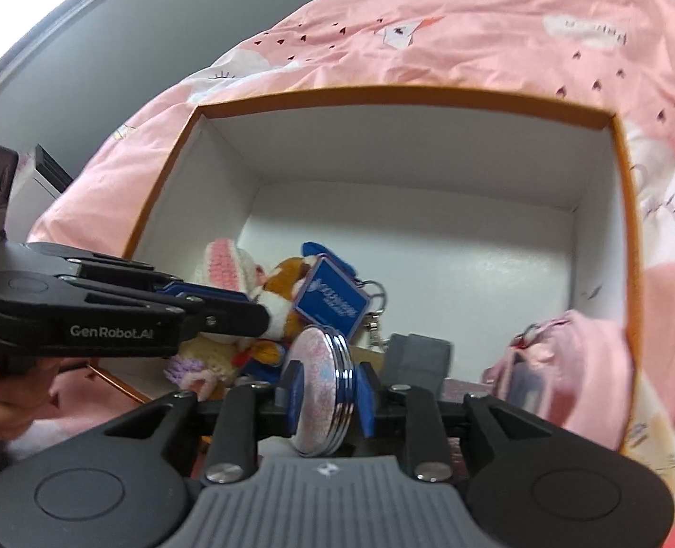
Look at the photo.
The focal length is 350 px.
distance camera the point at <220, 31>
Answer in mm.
1209

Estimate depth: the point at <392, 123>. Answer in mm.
224

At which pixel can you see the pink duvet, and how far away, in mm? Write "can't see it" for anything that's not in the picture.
<478, 32>, 381 mm

